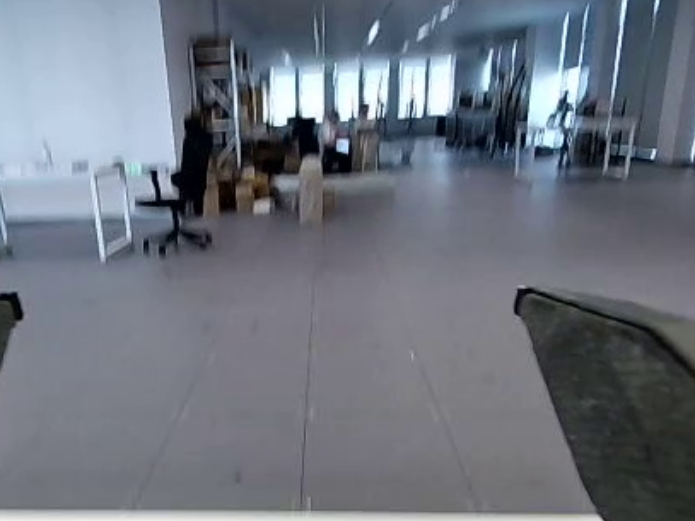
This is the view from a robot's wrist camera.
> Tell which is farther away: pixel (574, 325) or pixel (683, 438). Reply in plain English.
I'd go with pixel (574, 325).
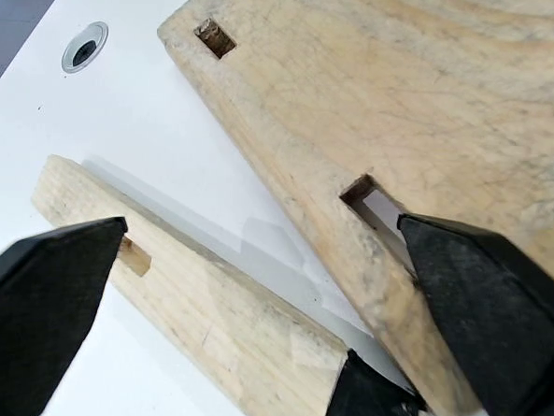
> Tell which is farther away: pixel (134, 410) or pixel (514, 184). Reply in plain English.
I'd go with pixel (134, 410).
